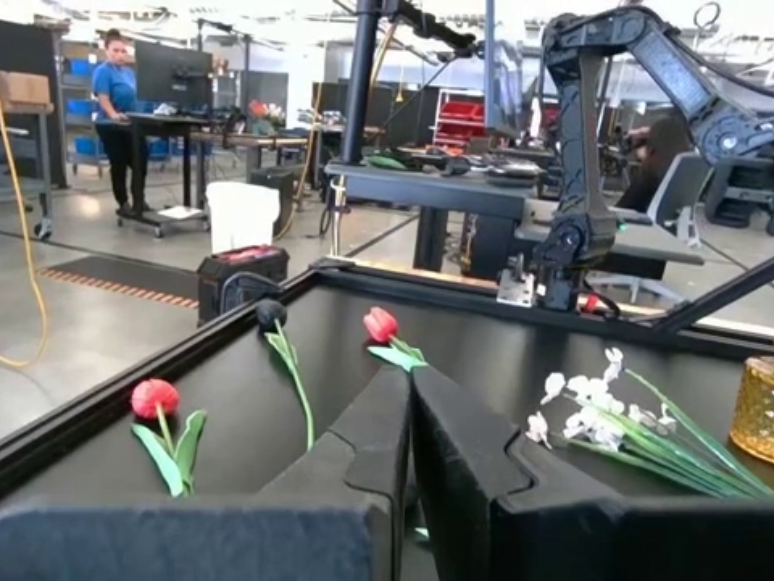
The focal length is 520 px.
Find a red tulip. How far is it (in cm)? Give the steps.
Pixel: (155, 392)
Edge pixels: (131, 399), (178, 399)
Apparent size = 178 − 131 = 47 px
True size ≈ 3.5 cm
Distance from the camera = focal length × true size ÷ apparent size = 520 × 3.5 ÷ 47 = 38.7 cm
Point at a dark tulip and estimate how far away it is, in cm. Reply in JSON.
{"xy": [270, 309], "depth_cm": 61.2}
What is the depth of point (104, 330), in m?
2.563
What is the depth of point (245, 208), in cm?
326.4
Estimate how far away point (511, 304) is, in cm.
74.1
